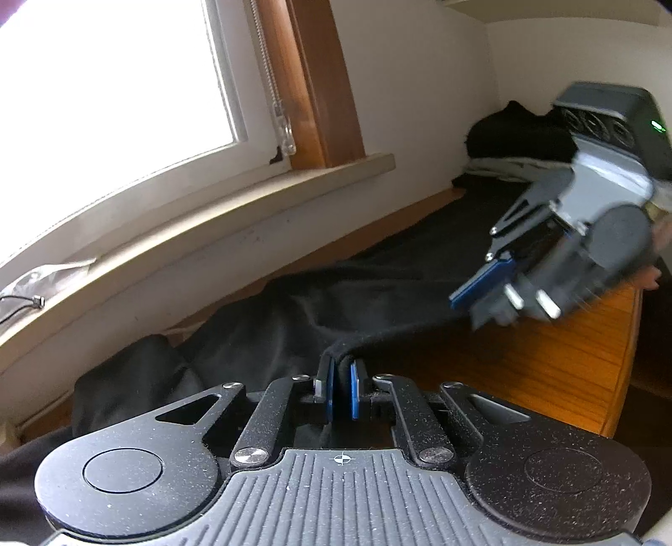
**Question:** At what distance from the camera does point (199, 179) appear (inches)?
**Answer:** 16.8

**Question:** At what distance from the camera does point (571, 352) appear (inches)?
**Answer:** 8.1

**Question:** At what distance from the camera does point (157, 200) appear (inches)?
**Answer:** 15.5

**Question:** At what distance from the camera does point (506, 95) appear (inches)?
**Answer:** 27.6

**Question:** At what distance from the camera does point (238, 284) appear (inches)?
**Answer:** 16.3

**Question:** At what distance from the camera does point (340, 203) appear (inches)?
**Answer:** 19.2

